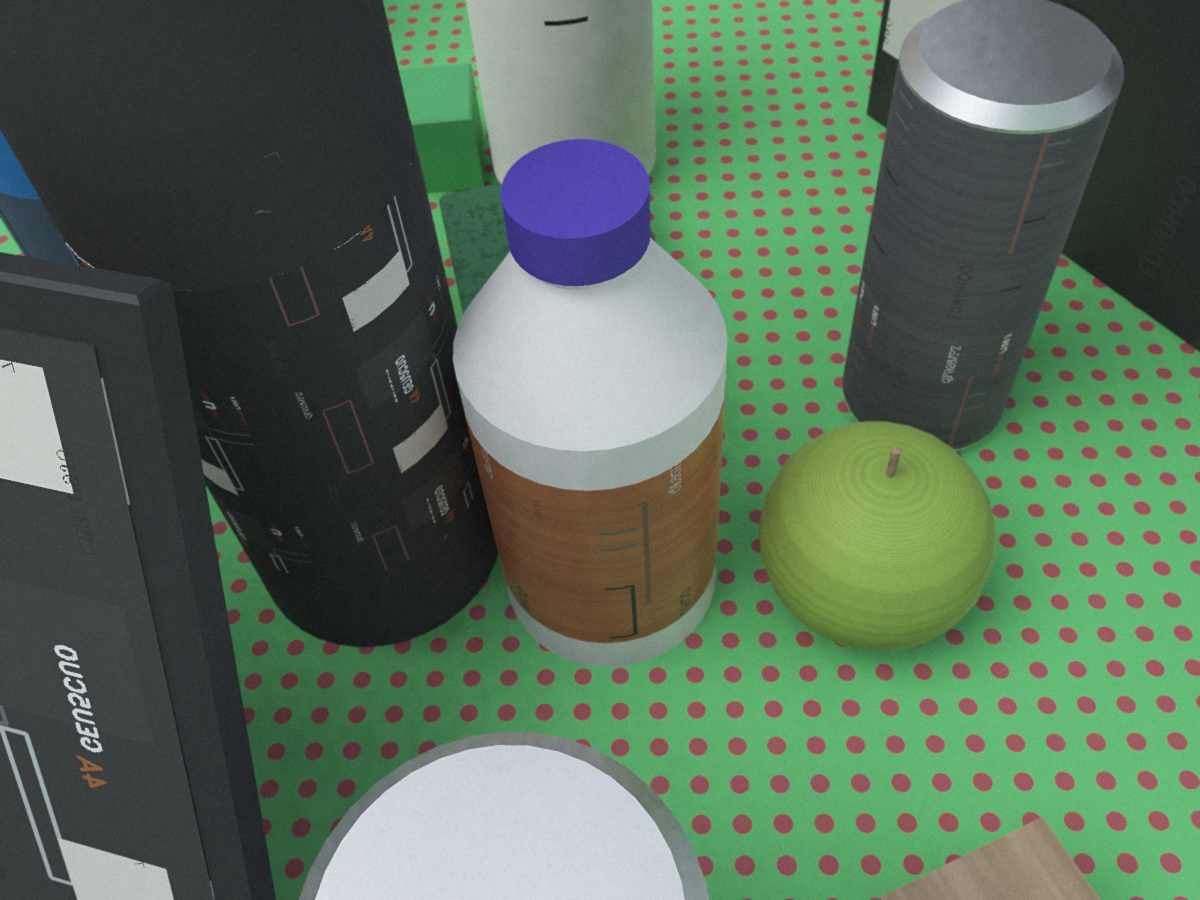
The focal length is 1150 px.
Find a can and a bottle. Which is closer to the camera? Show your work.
Can: pixel (973, 208), depth: about 28.6 cm
Bottle: pixel (595, 411), depth: about 24.5 cm
Comparison: 24.5 < 28.6
Closer: bottle
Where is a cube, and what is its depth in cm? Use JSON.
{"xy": [446, 125], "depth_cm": 43.4}
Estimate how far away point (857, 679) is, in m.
0.33
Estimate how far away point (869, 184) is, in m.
0.45
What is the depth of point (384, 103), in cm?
22.1
